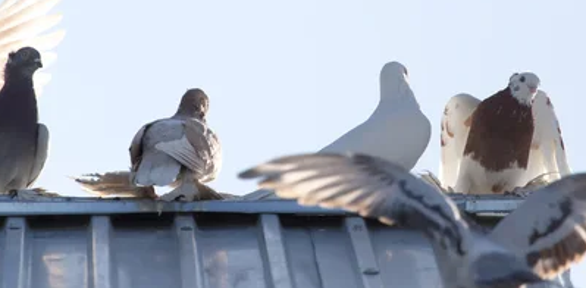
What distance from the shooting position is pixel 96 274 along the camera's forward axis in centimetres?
1273

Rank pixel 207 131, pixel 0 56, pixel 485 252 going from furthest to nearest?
pixel 0 56 > pixel 207 131 > pixel 485 252

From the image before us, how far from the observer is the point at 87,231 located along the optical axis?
13440mm

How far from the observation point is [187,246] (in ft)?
43.4

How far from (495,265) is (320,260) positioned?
1356mm

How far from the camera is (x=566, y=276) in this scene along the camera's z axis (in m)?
13.0

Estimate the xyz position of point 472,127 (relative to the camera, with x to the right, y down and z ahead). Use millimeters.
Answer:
(1245, -117, 16288)

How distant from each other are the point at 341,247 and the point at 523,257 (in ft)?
4.57

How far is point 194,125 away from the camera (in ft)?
47.3

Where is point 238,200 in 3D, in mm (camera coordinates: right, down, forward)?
(-318, 331, 13738)

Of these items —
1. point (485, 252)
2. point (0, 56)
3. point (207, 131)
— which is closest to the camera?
point (485, 252)

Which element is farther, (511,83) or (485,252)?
(511,83)

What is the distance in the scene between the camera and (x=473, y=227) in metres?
12.5

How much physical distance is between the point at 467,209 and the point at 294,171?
1884 mm

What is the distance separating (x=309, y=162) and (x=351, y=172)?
10.2 inches

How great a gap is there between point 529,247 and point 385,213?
78cm

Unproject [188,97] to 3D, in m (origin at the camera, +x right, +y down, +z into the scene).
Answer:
(-0.68, -0.30, 15.31)

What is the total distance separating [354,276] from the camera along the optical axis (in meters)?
12.9

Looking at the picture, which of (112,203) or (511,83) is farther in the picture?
(511,83)

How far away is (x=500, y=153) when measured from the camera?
15803 millimetres

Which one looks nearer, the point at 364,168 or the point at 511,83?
the point at 364,168

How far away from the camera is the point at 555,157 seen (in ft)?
53.8

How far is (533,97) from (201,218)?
11.7 ft
